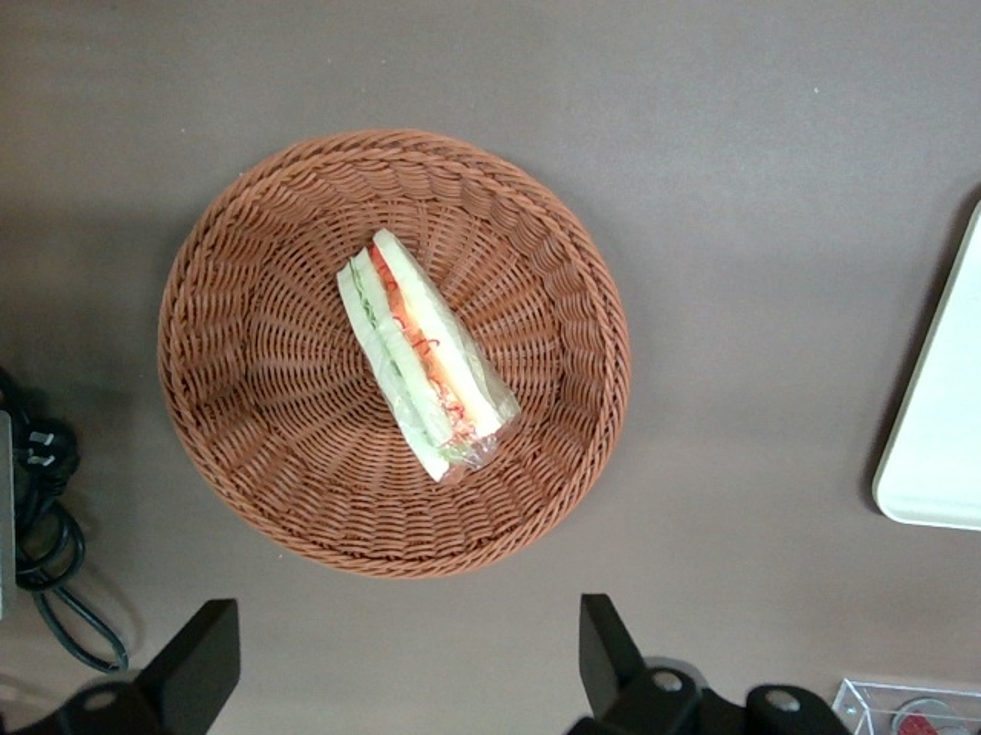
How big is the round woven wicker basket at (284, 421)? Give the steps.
True span ~ 28.4 cm
Edges: (160, 353), (627, 353)
Span in the image = 627 - 160 = 467 px
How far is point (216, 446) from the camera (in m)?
0.390
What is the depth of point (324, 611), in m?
0.489
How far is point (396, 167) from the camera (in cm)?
33.8
